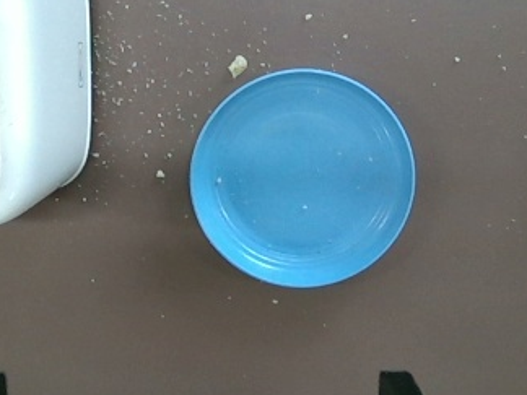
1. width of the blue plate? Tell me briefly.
The blue plate is approximately 19.6 cm in width.
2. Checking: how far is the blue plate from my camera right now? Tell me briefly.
The estimated depth of the blue plate from the camera is 56.8 cm.
